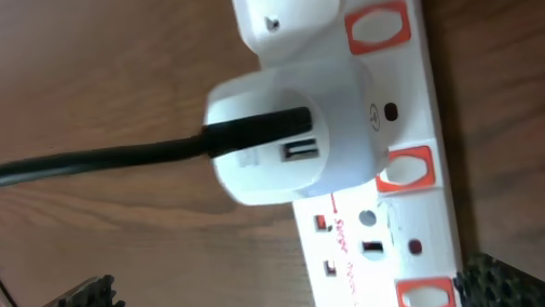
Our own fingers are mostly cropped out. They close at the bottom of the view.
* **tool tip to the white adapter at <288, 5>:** 10.9 cm
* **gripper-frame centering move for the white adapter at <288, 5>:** 0.5 cm right; 7.2 cm up
